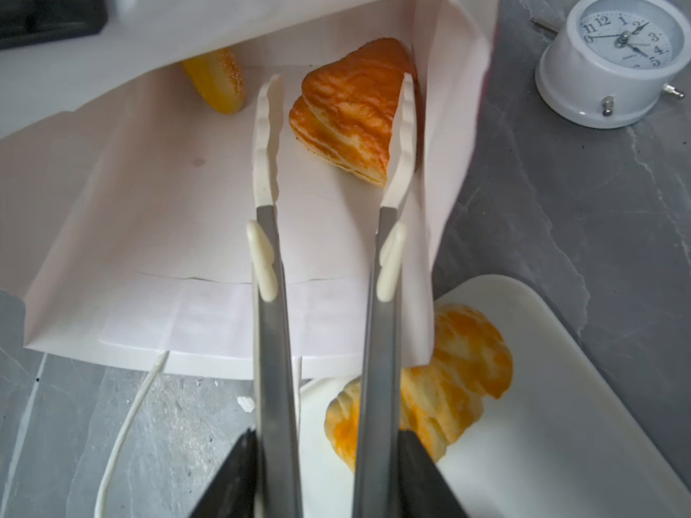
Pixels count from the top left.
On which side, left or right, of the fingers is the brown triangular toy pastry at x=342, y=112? right
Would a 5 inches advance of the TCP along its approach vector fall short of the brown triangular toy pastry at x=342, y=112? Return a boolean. true
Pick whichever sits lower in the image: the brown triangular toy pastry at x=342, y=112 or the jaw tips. the jaw tips
